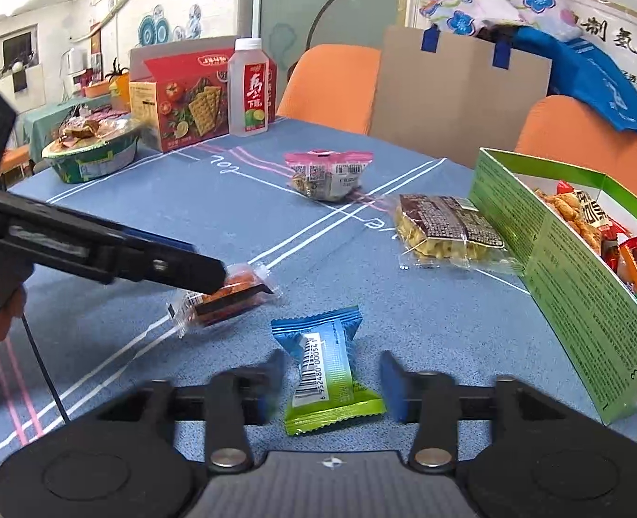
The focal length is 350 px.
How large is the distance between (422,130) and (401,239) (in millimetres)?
614

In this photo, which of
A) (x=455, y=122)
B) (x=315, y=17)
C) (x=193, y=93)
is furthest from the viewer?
(x=315, y=17)

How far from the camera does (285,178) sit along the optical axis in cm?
38.8

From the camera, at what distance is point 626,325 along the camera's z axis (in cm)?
13.4

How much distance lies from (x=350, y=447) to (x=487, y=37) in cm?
85.4

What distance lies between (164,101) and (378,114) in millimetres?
579

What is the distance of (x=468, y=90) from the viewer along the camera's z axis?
69.0 centimetres

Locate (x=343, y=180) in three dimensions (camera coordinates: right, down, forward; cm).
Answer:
(2.2, -7.3, 31.6)

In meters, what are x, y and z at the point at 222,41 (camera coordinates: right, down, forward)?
(-0.171, -0.378, 0.506)

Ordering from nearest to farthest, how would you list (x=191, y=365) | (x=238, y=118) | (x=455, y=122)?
(x=191, y=365) < (x=238, y=118) < (x=455, y=122)

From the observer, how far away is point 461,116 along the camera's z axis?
72.4 cm

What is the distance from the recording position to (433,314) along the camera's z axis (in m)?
0.22

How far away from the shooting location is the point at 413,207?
0.28 m

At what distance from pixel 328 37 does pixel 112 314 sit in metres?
1.29

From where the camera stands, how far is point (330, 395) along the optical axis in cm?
15.1

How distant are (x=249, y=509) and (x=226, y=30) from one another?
6.175 ft

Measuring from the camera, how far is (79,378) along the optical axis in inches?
6.44

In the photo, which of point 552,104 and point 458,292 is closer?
point 458,292

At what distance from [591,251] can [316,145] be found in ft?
1.29

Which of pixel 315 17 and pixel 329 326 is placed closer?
pixel 329 326

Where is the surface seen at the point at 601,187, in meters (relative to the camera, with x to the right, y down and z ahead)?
(0.365, -0.098, 0.337)

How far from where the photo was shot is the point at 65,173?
37.5 cm

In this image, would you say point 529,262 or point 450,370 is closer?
point 450,370
